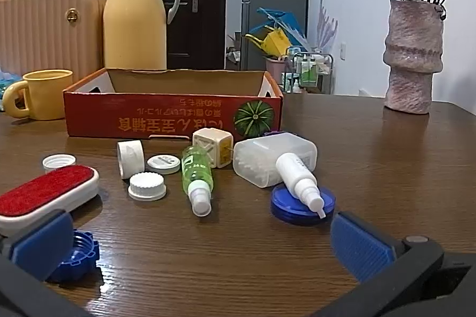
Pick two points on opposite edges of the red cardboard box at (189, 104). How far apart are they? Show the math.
True size ≈ 32.2 cm
Opposite edges: (64, 102), (280, 106)
Size in pixels = √((280 - 64)² + (106 - 102)²) = 216 px
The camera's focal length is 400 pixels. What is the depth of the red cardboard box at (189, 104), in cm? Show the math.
Distance = focal length × true size / size in pixels = 400 × 32.2 / 216 = 59.6 cm
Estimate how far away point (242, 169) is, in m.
0.47
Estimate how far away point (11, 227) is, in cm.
31.4
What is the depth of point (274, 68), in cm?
299.6
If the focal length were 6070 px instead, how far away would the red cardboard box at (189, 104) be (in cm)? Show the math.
Distance = focal length × true size / size in pixels = 6070 × 32.2 / 216 = 904.9 cm
